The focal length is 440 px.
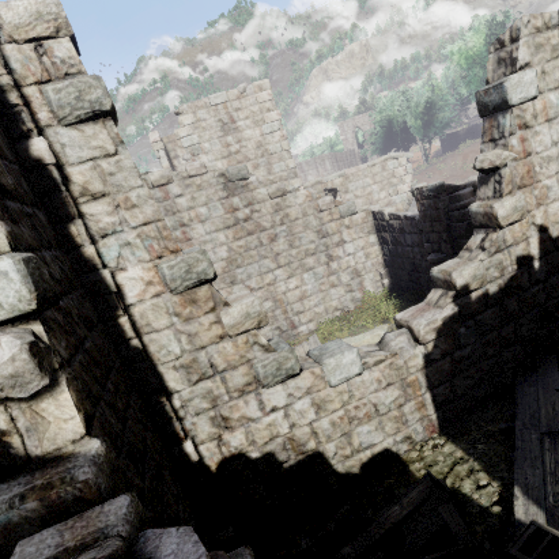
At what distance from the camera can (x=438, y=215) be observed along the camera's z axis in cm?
1232

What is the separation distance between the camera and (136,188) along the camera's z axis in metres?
6.28

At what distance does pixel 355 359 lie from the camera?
7.14 m

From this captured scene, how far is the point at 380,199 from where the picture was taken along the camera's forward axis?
22625 millimetres

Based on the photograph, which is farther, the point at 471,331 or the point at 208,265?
the point at 471,331

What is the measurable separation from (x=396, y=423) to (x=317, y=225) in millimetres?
10215

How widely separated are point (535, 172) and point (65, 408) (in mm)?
8343

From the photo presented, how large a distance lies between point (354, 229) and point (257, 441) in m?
11.6

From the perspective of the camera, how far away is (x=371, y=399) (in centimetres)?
735

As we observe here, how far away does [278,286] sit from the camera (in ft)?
53.7

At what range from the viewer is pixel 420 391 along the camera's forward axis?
7.61 metres

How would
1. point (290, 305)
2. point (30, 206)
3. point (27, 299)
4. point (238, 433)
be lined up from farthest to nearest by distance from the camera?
1. point (290, 305)
2. point (238, 433)
3. point (30, 206)
4. point (27, 299)

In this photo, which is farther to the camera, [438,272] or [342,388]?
[438,272]

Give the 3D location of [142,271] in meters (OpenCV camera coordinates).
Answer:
(-1.86, -0.07, 6.35)

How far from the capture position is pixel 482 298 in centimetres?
780

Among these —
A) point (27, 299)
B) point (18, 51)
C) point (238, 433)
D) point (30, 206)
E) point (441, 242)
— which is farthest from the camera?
point (441, 242)

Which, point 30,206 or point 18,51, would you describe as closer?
point 30,206

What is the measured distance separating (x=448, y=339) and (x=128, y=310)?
5.40 metres

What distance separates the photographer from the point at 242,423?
6.81 metres

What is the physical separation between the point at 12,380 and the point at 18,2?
16.1ft

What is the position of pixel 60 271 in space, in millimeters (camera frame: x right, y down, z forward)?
(-2285, -51, 4951)

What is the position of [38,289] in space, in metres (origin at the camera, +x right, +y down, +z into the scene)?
(-1.77, 0.10, 3.49)

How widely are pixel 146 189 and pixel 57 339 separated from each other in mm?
3072
